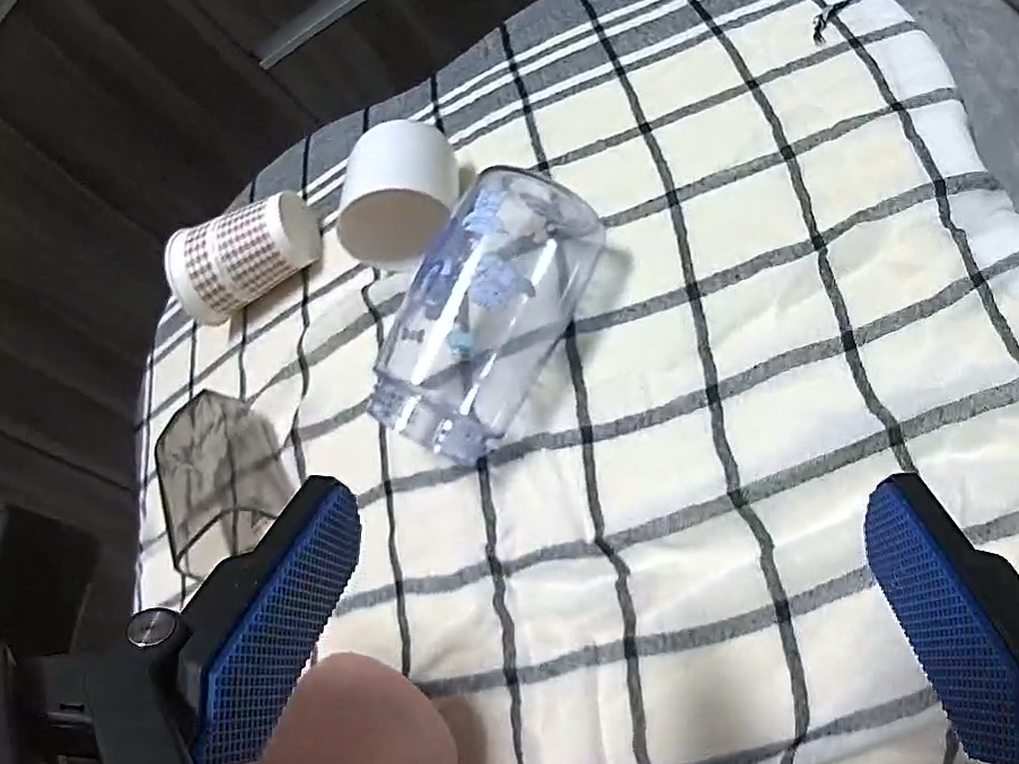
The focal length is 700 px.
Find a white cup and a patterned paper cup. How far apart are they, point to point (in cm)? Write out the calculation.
White cup: at (400, 196), depth: about 33.9 cm
Patterned paper cup: at (242, 253), depth: about 39.7 cm
Gap in the image plane: about 12.9 cm
Depth gap = 39.7 - 33.9 = 5.8 cm
Distance = sqrt(gap in the image plane^2 + depth gap^2) = sqrt(12.9^2 + 5.8^2) = 14.1 cm
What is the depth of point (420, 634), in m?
0.28
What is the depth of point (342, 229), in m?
0.35
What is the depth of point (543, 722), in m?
0.24
